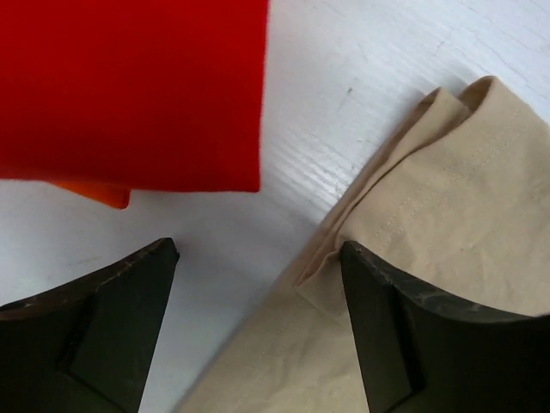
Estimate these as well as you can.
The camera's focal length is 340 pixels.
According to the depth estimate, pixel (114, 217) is 150mm from the camera.
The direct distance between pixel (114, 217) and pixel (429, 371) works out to 133mm.
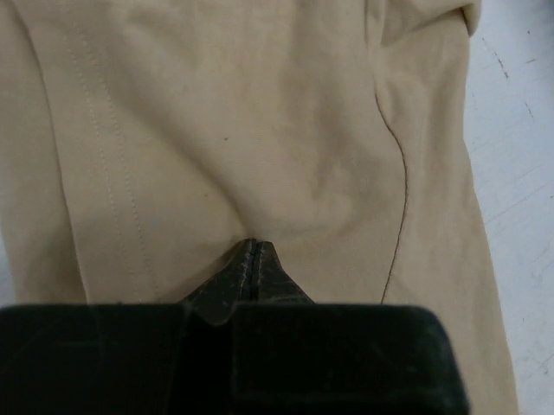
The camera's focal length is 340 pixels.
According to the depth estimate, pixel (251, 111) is 159mm from the camera.
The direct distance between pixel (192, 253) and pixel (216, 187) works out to 30mm.
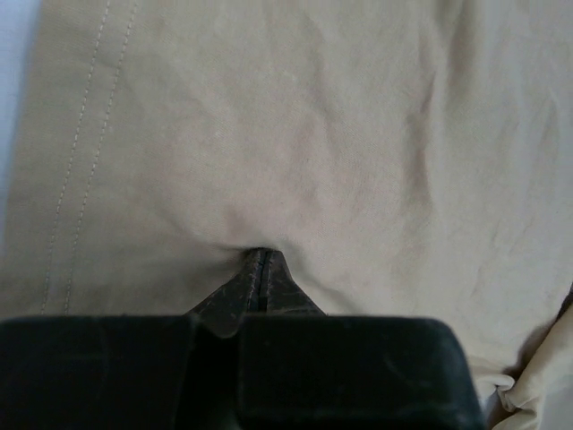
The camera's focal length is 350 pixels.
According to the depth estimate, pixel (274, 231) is 152mm from the camera.
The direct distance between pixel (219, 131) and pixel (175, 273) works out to 59mm.
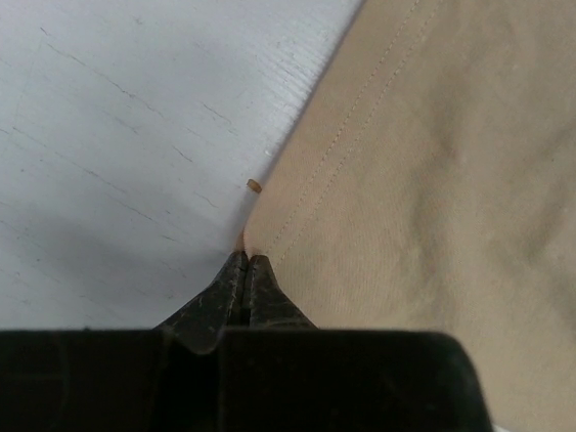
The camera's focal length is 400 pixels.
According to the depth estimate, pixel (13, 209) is 140mm from the camera.
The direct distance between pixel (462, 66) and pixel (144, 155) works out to 116mm.
